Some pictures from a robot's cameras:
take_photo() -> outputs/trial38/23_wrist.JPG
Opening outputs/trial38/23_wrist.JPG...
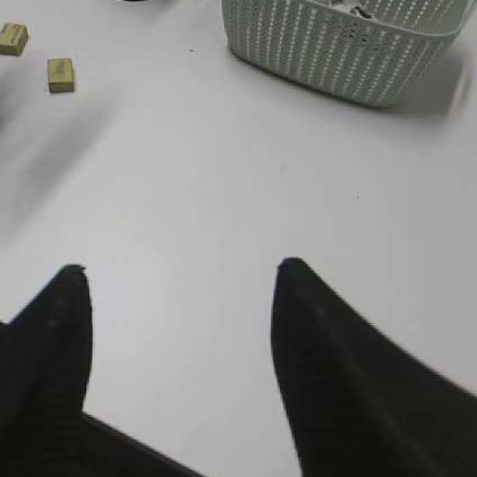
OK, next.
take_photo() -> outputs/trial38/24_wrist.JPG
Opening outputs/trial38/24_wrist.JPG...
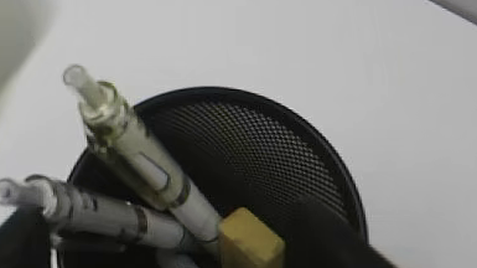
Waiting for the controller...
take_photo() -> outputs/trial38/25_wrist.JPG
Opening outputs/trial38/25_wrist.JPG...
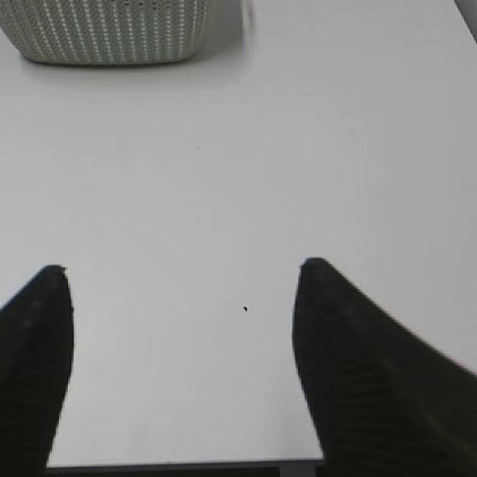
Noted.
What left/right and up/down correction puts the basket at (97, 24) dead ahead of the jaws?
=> Left by 64 mm; up by 7 mm.
